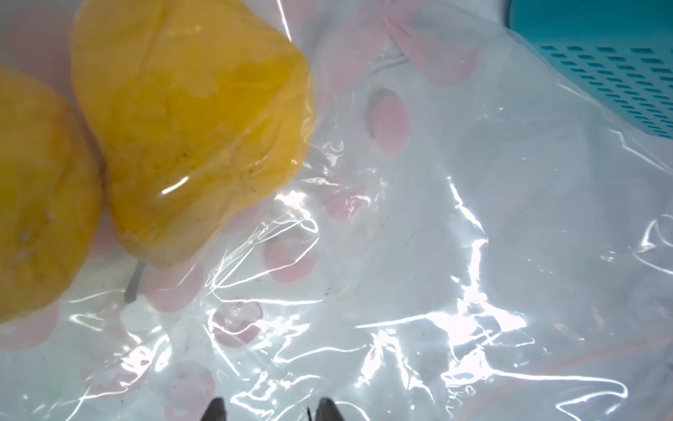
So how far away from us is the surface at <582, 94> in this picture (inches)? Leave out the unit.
10.4

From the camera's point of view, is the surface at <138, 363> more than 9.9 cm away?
yes

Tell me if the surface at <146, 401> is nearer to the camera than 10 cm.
no

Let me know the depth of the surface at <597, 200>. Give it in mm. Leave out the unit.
306

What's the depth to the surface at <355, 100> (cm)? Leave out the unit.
17.0

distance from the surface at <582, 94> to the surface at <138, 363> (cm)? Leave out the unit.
31.8

